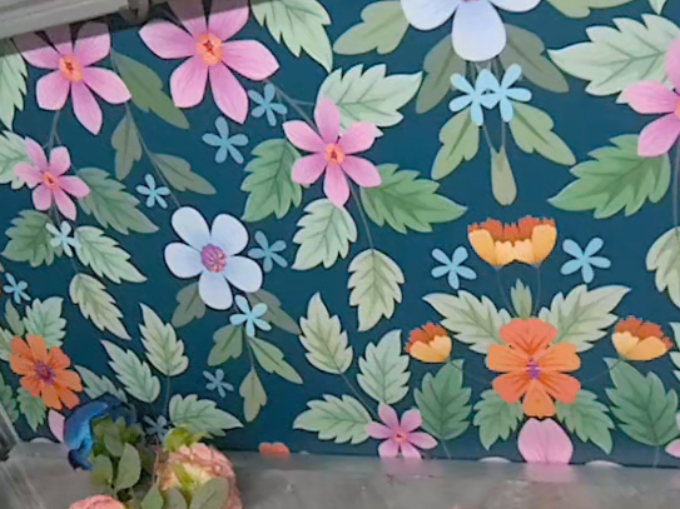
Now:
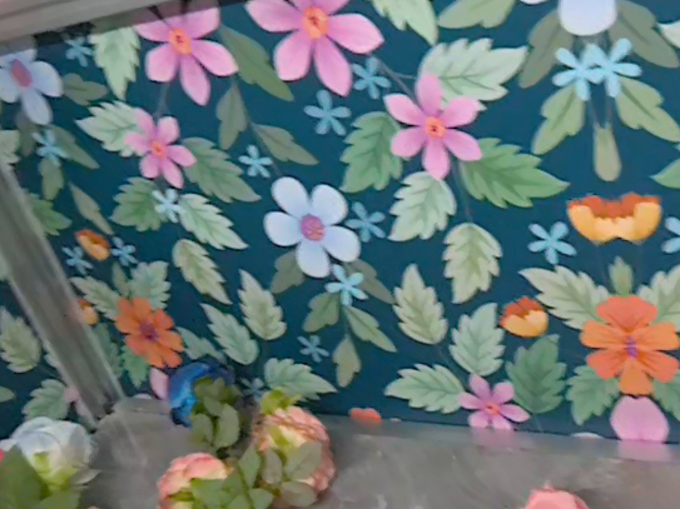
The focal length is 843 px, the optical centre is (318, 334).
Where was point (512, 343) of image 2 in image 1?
[418, 369]
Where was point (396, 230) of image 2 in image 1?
[299, 259]
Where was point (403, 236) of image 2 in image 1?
[306, 265]
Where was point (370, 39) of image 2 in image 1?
[265, 65]
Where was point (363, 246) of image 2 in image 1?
[266, 276]
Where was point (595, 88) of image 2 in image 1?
[489, 112]
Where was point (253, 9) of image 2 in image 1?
[146, 35]
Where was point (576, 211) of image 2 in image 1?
[476, 236]
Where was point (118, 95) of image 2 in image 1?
[6, 124]
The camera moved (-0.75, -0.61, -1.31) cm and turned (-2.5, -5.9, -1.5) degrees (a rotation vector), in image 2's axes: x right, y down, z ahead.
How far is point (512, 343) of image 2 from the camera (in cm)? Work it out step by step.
Same point in image 1: (418, 369)
Lens distortion: small
With the camera's turn undone = (418, 369) rotated by (2.5, 5.9, 1.5) degrees = (507, 336)
Parallax in y = 336 - 343 = -7 px, too small to triangulate
Depth by eye: about 66.2 cm
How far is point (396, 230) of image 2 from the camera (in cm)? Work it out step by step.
Same point in image 1: (299, 259)
Lens distortion: small, but non-square pixels can throw off triangulation
Depth by eye: about 65.4 cm
